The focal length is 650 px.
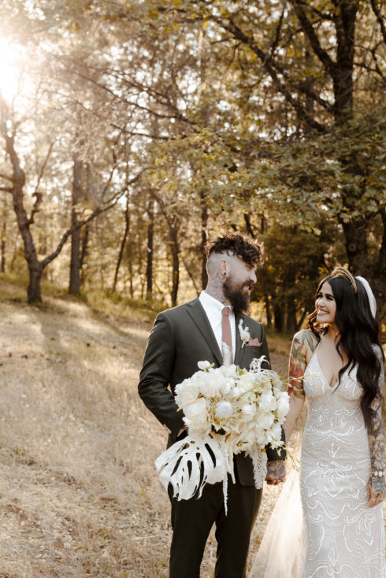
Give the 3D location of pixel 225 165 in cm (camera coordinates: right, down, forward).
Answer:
(49, -185, 966)

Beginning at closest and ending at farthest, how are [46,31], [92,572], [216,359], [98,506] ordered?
1. [216,359]
2. [92,572]
3. [98,506]
4. [46,31]

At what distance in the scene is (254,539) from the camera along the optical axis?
5.95 metres

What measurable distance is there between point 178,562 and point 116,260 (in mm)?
33229

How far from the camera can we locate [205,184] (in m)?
9.45

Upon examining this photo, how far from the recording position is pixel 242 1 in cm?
1035

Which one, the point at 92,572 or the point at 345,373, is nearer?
the point at 345,373

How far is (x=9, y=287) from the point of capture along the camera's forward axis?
20.6 m

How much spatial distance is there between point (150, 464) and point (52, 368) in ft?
13.7

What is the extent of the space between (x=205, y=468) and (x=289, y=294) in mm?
15829

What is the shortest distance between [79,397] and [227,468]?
21.2 ft

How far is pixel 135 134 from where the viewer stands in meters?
10.9

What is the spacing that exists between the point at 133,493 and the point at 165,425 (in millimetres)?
3199

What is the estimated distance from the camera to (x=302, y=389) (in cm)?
410

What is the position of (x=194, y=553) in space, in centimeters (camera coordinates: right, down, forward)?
(1, 151, 371)

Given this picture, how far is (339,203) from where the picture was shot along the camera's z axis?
30.0 feet

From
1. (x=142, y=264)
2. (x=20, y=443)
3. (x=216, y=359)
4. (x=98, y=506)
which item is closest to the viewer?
(x=216, y=359)

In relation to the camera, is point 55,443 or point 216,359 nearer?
point 216,359

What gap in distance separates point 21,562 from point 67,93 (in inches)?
407

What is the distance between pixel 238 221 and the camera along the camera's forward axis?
1036 centimetres

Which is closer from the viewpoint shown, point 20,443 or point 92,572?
point 92,572

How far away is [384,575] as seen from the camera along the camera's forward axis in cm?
398

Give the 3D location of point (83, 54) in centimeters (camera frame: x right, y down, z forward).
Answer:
(-196, -422, 1166)
